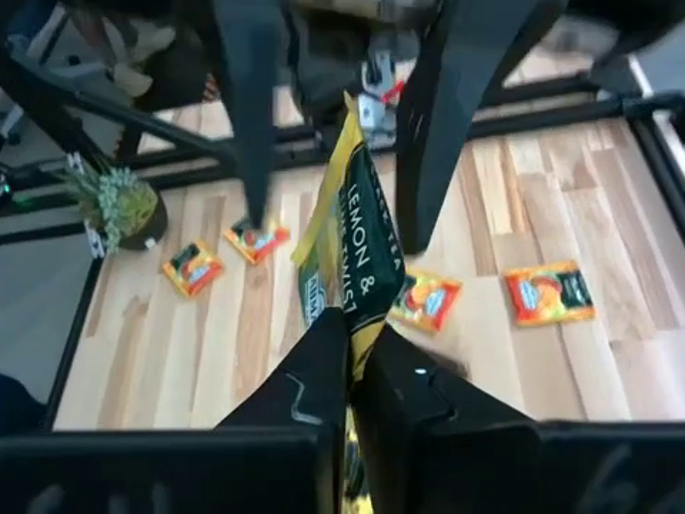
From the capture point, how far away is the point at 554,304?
49.9 centimetres

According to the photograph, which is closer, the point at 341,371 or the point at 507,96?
the point at 341,371

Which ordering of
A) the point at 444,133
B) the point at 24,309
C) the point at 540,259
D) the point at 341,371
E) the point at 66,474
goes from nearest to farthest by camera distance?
the point at 66,474
the point at 341,371
the point at 444,133
the point at 540,259
the point at 24,309

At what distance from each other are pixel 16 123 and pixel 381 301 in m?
2.97

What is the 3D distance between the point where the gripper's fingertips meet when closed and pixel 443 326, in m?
0.42

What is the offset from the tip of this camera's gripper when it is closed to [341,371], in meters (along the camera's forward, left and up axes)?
(-0.035, 0.003, -0.001)

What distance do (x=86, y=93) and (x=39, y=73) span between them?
0.06 metres

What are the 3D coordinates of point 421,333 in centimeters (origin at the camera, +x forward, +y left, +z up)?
(51.4, -8.5, -8.3)

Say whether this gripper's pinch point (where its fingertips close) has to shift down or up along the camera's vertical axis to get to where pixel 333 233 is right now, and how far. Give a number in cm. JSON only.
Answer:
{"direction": "up", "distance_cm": 2.3}

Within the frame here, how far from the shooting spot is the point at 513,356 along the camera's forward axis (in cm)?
48.3

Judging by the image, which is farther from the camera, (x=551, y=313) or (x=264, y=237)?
(x=264, y=237)

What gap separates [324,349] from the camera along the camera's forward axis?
8.2cm

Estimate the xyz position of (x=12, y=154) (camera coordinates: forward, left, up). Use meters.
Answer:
(2.313, 1.739, 0.537)

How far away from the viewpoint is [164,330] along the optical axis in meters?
0.58

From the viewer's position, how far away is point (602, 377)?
1.498 feet

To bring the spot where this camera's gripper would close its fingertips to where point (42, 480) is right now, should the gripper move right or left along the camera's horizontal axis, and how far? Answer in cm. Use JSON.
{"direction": "left", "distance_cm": 2.5}

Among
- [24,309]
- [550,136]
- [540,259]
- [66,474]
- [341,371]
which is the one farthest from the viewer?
[24,309]

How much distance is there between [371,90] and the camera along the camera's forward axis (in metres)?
0.66

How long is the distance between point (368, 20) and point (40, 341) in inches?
75.87

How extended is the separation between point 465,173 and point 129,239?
1.495 feet

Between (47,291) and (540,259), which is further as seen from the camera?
(47,291)

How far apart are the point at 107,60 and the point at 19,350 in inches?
59.96

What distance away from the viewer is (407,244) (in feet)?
0.41

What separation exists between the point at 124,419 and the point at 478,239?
467 millimetres

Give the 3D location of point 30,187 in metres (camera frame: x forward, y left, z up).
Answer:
(0.775, 0.547, 0.122)

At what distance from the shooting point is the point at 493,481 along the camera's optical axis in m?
0.04

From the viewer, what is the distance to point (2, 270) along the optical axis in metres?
1.90
